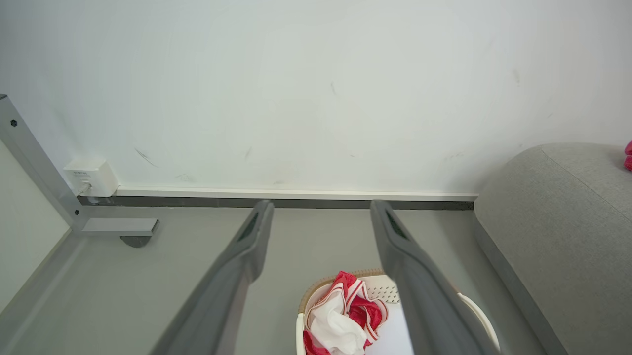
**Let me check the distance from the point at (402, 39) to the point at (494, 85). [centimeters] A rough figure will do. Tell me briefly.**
Around 27 centimeters, point to point.

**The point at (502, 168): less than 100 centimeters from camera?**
Yes

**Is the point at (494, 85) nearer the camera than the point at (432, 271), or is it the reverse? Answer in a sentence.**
That's the point at (432, 271).

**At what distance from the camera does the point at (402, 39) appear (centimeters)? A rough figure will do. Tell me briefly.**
Maybe 49 centimeters.

